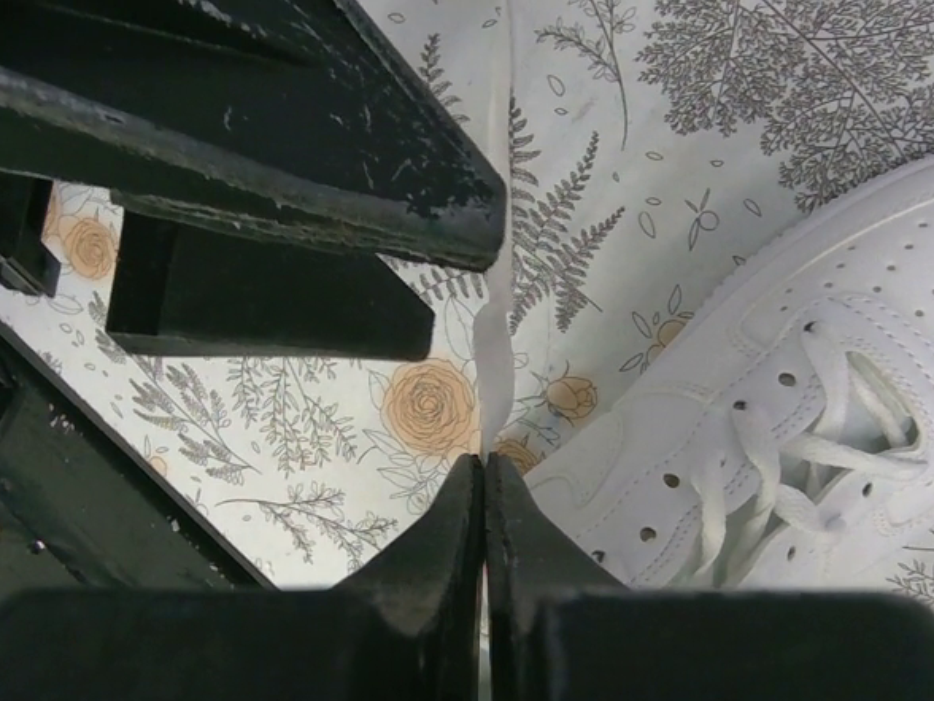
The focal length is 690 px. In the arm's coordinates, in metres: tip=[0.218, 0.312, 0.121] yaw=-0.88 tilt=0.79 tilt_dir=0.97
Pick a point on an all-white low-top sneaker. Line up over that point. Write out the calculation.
All-white low-top sneaker: at (882, 353)
Going straight down, the gripper lands at: (571, 396)
Error right in the image ≈ 0.088 m
Error up in the image ≈ 0.023 m
Image right, in the arm's axes = (cos(yaw), sin(yaw)) = (cos(-0.88), sin(-0.88)) = (0.637, -0.771)
Image up, in the arm's axes = (-sin(yaw), cos(yaw)) = (0.771, 0.637)
Move = error right · image right + error up · image up = 0.088 · (0.637, -0.771) + 0.023 · (0.771, 0.637) = (0.074, -0.053) m
Goal = tip + move = (0.218, 0.312) + (0.074, -0.053) = (0.292, 0.259) m
Distance to move = √(0.074² + (-0.053)²) = 0.091 m
Lined up before moving (within 0.02 m)? 0.091 ≥ 0.02, so no
